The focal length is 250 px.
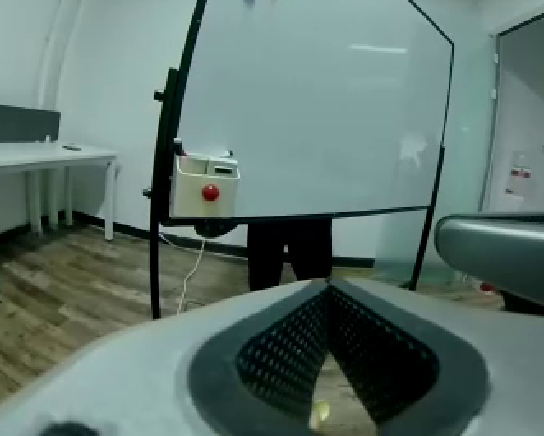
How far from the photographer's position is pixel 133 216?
222.0 cm

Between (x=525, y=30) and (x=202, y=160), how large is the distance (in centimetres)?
263.1

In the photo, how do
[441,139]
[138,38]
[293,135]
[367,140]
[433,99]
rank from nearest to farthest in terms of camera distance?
[293,135], [367,140], [433,99], [441,139], [138,38]

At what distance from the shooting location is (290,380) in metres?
0.09

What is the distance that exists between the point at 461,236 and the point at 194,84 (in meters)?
0.54

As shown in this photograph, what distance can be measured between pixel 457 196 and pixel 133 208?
2.83 metres

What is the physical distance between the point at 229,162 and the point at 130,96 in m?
2.04

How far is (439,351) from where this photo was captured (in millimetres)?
56

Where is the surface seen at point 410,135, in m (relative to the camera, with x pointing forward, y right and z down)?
(0.866, 0.560, -0.322)

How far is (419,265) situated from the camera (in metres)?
1.22

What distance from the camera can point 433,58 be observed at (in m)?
0.80

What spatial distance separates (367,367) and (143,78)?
7.921ft

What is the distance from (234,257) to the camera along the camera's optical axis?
224.3cm

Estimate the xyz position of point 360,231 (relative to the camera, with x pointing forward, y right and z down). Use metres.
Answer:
(2.086, 0.763, 0.133)

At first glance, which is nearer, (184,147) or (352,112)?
(184,147)

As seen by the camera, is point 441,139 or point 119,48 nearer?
point 441,139

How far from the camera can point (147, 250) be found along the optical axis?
209.5 cm

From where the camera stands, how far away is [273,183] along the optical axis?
0.64 metres

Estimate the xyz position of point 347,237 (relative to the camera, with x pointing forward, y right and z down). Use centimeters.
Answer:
(211.0, 64.8, 18.6)

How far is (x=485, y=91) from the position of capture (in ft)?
4.73

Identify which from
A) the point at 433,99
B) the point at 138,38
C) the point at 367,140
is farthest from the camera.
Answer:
the point at 138,38

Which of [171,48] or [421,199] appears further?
[171,48]

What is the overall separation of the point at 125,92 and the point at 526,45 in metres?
3.50
